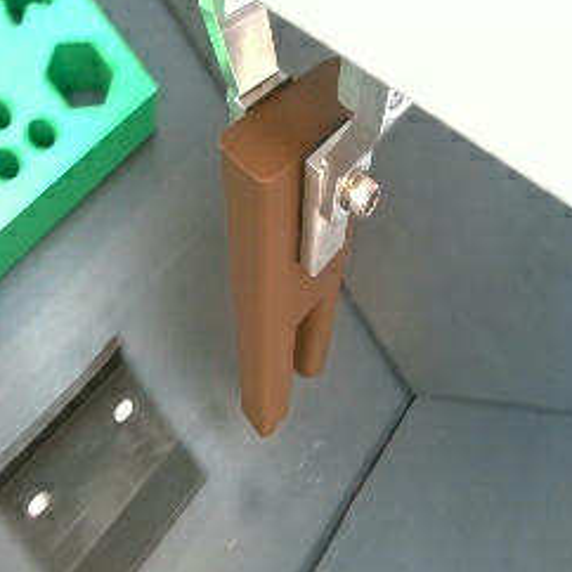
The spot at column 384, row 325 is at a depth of 40.0 cm.
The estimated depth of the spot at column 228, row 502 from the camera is 32.4 cm.
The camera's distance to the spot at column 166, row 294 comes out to 34.1 cm.
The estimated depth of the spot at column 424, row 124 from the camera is 35.0 cm.
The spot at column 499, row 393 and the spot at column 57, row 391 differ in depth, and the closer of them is the spot at column 57, row 391.
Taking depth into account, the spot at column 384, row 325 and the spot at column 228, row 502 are 20.8 cm apart.
